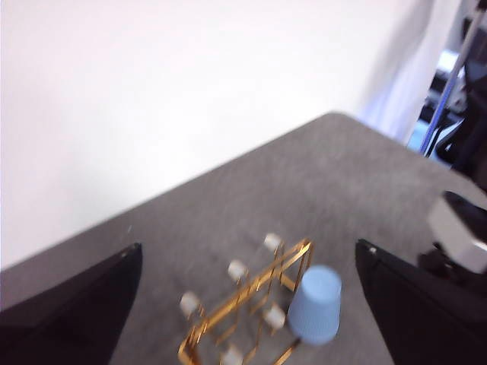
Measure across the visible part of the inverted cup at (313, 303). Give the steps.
Physical span ≈ 7.3 cm
Endpoints: (292, 299), (340, 310)
Span in pixels = √((340 - 292)² + (310 - 299)²) = 49 px
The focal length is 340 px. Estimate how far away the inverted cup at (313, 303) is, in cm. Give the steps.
Depth = focal length × physical span / span in pixels = 340 × 7.3 / 49 = 50.7 cm
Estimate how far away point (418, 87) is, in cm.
148.4
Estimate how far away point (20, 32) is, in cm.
49.2
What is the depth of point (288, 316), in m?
0.57
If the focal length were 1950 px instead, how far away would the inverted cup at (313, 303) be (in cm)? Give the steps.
Depth = focal length × physical span / span in pixels = 1950 × 7.3 / 49 = 290.5 cm
